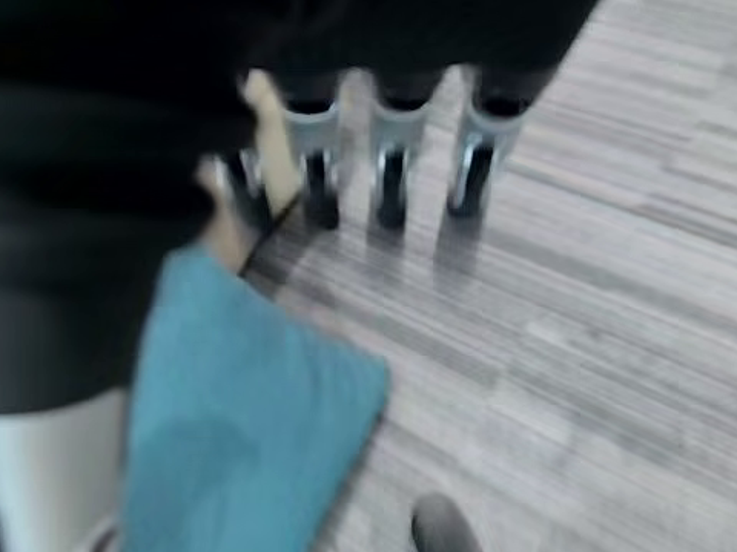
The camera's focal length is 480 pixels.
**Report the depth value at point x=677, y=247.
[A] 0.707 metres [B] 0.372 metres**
A

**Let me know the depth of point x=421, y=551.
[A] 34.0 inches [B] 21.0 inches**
B

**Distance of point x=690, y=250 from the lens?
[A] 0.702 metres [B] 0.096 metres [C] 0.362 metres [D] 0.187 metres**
A

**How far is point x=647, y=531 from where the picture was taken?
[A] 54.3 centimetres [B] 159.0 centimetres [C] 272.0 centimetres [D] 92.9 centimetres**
A

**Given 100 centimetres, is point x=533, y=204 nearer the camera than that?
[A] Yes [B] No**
A

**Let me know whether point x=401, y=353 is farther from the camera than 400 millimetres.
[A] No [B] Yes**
B

